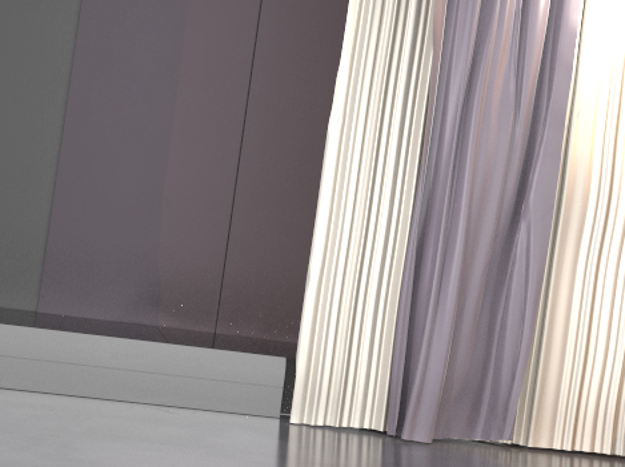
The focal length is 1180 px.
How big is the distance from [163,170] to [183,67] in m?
0.60

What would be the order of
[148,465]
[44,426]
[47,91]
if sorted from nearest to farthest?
[148,465] < [44,426] < [47,91]

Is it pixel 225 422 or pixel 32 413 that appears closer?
pixel 32 413

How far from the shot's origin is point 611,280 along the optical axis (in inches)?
235

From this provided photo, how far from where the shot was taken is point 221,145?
6.75 metres

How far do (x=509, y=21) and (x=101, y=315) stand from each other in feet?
9.05

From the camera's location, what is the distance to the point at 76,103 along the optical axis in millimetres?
6593

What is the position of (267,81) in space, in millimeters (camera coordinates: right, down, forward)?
(-261, -875, 6798)

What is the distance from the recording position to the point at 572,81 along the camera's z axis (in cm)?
591

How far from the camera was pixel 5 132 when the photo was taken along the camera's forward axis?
6542 mm

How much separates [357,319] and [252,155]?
1.49 meters

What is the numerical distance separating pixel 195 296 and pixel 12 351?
1396mm

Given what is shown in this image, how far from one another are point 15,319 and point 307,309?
1.45m

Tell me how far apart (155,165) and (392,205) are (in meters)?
1.59

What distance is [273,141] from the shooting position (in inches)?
268

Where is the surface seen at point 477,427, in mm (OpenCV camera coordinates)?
(815, 959, 5810)

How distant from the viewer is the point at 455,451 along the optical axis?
547 cm

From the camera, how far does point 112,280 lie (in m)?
6.64

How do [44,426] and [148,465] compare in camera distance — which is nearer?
[148,465]

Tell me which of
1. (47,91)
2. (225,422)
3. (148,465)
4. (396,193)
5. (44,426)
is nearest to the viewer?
(148,465)

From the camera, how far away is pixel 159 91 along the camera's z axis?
6681 mm

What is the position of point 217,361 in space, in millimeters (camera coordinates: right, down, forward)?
(-459, 621, 5741)

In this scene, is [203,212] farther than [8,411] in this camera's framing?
Yes
